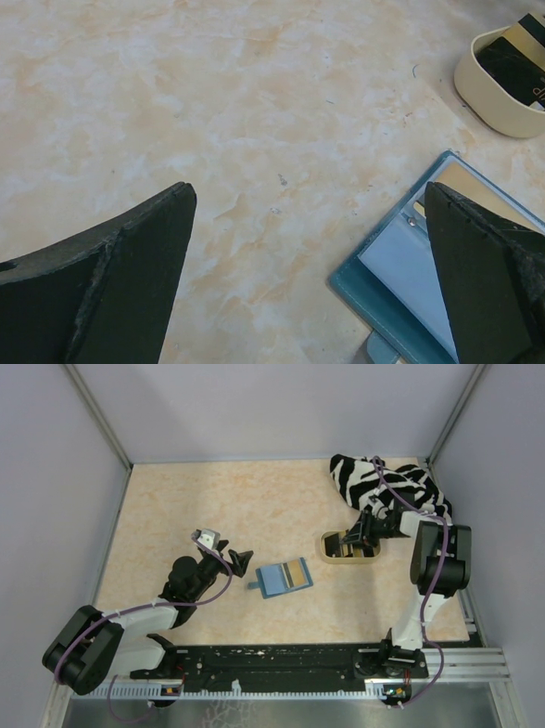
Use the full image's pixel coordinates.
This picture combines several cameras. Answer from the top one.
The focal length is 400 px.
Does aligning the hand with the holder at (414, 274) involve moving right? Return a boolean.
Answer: True
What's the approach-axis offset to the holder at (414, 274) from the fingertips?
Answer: Approx. 1.6 cm.
